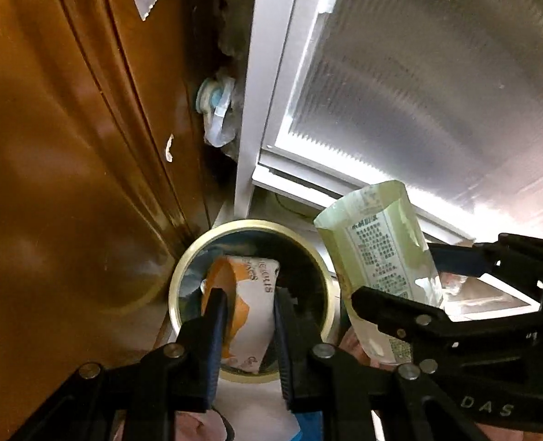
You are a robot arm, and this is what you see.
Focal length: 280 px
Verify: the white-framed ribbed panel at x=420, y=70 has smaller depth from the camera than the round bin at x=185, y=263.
yes

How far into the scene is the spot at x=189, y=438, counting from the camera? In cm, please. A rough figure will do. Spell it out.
thirty centimetres

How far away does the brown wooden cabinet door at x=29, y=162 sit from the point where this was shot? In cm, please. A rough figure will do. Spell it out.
eight centimetres

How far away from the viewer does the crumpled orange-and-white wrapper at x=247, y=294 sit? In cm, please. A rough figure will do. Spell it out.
twelve centimetres

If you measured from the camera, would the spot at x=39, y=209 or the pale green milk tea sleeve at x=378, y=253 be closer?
the spot at x=39, y=209

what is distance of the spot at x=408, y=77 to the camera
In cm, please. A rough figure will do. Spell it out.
thirteen centimetres

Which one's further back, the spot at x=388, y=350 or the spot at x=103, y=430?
the spot at x=388, y=350

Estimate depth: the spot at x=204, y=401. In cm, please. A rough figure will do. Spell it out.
six centimetres

